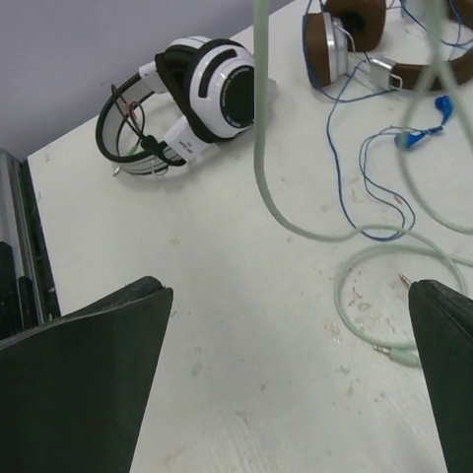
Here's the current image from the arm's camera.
Which way would a fan aimed from the glossy round-cupped white headset at x=202, y=69 at the brown headphones at x=341, y=30 push the air, right or left as seen by the camera? right
Suppose the glossy round-cupped white headset at x=202, y=69 slid a tiny bit left within the picture. Would its on-screen distance from the brown headphones at x=341, y=30 grow? yes
